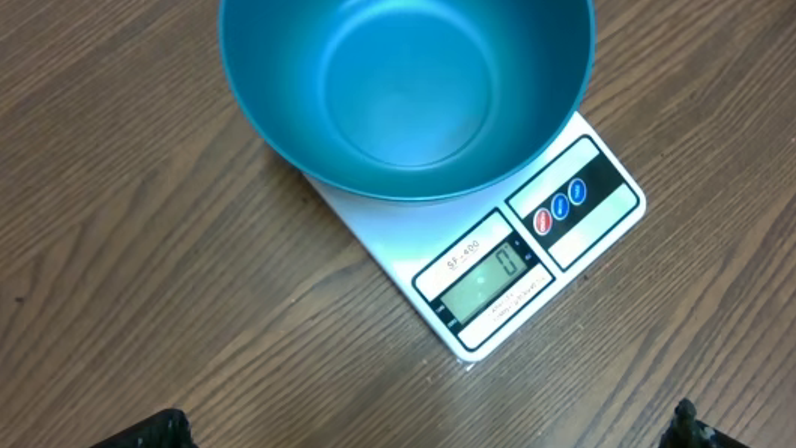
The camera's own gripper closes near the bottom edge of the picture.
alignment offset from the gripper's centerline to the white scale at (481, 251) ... 0.03 m right, 0.05 m down
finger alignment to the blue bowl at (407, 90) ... 0.01 m left, 0.04 m up
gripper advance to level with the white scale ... 0.19 m
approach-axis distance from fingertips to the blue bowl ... 0.22 m
